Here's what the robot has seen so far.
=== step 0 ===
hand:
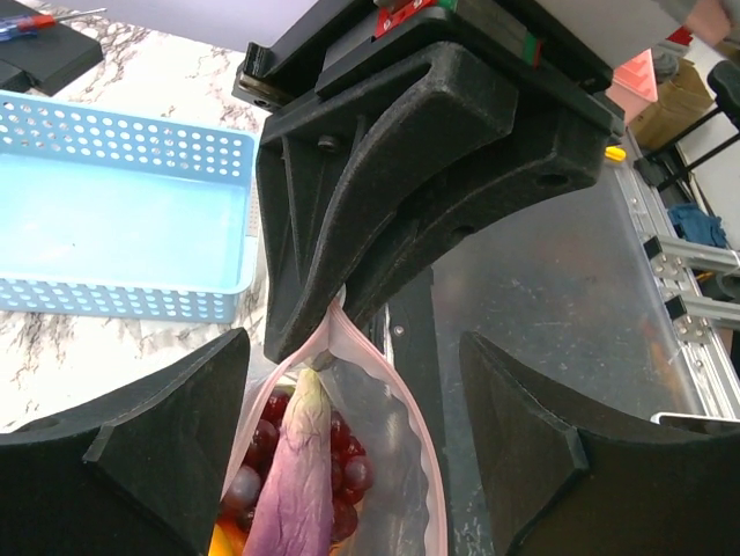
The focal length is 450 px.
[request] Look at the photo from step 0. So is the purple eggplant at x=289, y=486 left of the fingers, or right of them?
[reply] left
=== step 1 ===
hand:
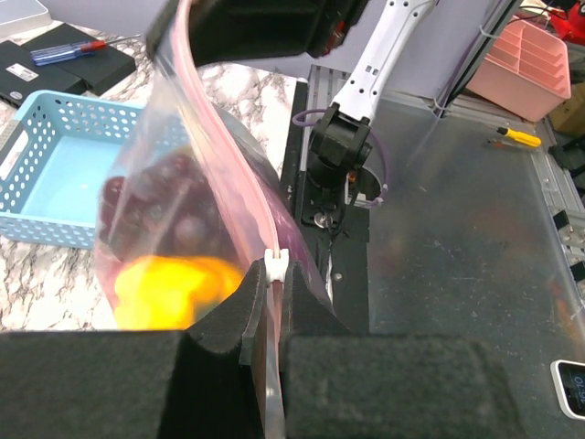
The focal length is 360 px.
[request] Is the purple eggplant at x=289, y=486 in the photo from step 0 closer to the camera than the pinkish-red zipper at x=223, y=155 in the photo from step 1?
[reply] no
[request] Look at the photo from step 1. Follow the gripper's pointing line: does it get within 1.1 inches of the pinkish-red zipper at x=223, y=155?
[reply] no
